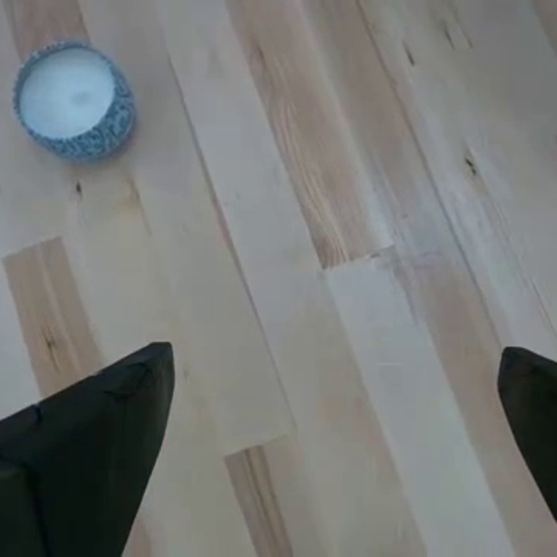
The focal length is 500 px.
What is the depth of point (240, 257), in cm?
29.4
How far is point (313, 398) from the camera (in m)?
0.282
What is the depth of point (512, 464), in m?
0.273
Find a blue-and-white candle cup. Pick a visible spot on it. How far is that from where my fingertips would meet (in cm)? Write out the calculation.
Where the fingertips would meet: pixel (340, 365), depth ≈ 10.9 cm
Blue-and-white candle cup: pixel (71, 95), depth ≈ 27.7 cm
Ahead = object depth - fingertip depth = 27.7 - 10.9 = 16.8 cm
Right of the fingertips ≈ -13.3 cm
Down from the fingertips ≈ -12.1 cm
Distance = sqrt(ahead^2 + right^2 + down^2) = sqrt(16.8^2 + (-13.3)^2 + (-12.1)^2) = 24.6 cm
